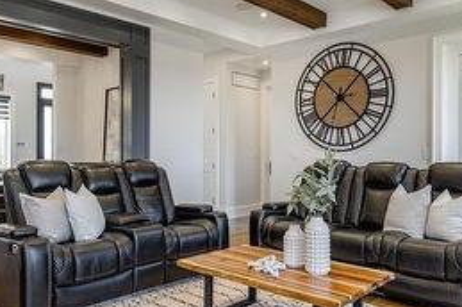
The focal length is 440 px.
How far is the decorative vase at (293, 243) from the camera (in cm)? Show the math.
Opposite edges: (294, 223), (293, 268)
Physical span: about 28.6 cm
Span in pixels = sqrt((294 - 293)^2 + (268 - 223)^2) = 45 px
Distance = focal length * physical span / span in pixels = 440 * 28.6 / 45 = 279.6 cm
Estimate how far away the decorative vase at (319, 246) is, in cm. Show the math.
Opposite edges: (317, 215), (318, 276)
Physical span: about 36.8 cm
Span in pixels = sqrt((318 - 317)^2 + (276 - 215)^2) = 61 px
Distance = focal length * physical span / span in pixels = 440 * 36.8 / 61 = 265.4 cm
